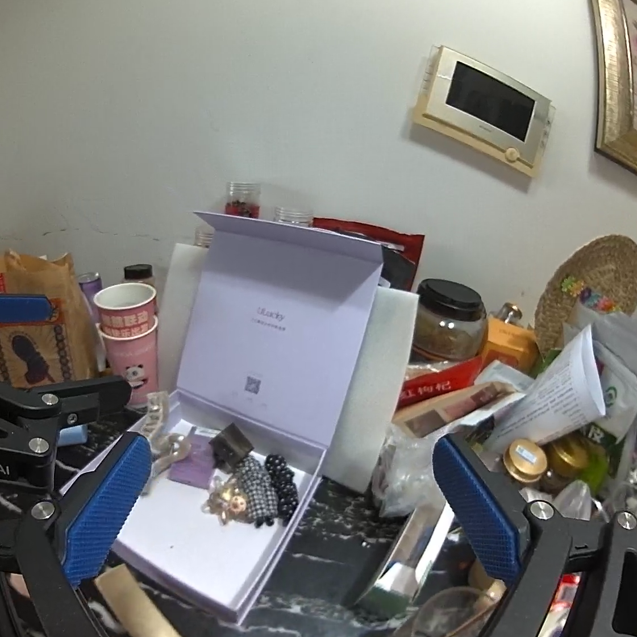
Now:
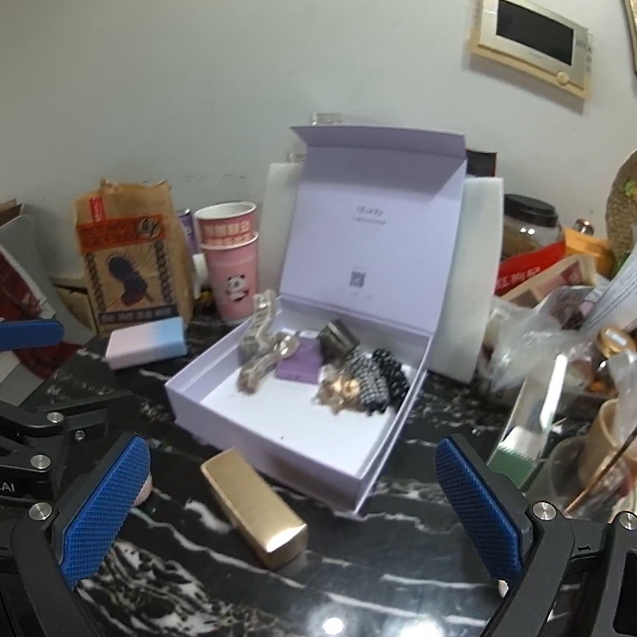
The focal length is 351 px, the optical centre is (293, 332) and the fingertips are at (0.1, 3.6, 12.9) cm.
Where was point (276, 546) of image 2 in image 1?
out of view
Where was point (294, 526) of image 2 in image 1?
out of view
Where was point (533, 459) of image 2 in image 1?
[409, 600]
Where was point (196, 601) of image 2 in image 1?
out of view
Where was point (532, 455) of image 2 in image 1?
[409, 594]
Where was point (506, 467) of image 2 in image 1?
[380, 603]
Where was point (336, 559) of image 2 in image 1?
out of view
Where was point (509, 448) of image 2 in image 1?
[386, 585]
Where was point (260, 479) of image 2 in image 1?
[146, 599]
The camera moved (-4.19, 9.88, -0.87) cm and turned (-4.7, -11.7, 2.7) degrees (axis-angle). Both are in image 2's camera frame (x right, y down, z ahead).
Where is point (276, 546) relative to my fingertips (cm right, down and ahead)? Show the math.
Match in image 1: out of view, so can't triangulate
Depth by eye ≈ 21.8 cm
Right of the camera ≈ -1.2 cm
Down from the camera ≈ 15.3 cm
From the fingertips = (right, down, depth) - fingertips = (-1.2, 15.3, 21.8) - (0.1, 3.6, 12.9) = (-1.3, 11.7, 8.9) cm
Between the fingers? no
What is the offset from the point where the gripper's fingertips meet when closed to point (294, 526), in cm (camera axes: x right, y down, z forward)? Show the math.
Match in image 1: out of view, so can't triangulate
Depth by eye ≈ 23.2 cm
Right of the camera ≈ 0.1 cm
Down from the camera ≈ 14.4 cm
From the fingertips = (right, down, depth) - fingertips = (0.1, 14.4, 23.2) - (0.1, 3.6, 12.9) = (0.0, 10.8, 10.3) cm
Between the fingers? no
